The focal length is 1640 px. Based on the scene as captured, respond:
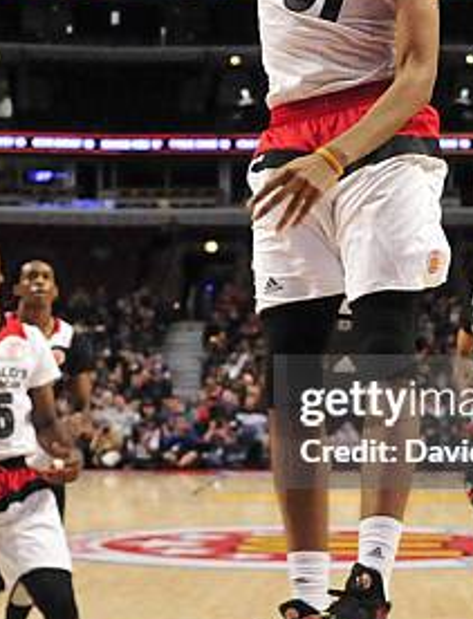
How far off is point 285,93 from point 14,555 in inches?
137

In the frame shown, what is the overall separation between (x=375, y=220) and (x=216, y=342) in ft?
97.6

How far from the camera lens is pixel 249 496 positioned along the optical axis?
2255 cm

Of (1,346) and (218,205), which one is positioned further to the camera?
(218,205)

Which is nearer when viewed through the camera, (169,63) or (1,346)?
(1,346)

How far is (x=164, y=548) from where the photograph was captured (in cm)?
1582

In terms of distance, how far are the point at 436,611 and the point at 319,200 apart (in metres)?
8.05

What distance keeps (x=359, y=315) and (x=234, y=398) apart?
2384cm

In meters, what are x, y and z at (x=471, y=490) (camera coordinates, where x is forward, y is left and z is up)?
(9.77, -1.39, -1.06)

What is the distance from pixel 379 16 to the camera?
4.57 m

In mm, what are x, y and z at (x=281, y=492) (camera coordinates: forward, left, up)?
(4621, -126, -507)

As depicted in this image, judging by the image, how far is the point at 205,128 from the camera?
44.8 meters

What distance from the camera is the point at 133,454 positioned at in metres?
28.1

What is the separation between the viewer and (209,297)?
145 ft

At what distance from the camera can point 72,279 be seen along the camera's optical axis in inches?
1802

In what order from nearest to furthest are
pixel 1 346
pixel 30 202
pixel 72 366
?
pixel 1 346, pixel 72 366, pixel 30 202

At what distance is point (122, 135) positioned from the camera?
44307mm

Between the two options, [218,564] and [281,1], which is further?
[218,564]

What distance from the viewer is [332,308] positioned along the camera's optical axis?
14.9ft

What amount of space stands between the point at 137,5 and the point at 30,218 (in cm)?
840

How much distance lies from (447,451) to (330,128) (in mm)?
13608

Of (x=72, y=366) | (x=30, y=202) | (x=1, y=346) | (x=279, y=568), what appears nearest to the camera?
(x=1, y=346)

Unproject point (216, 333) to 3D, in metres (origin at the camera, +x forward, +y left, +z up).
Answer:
(36.97, 0.45, -0.52)
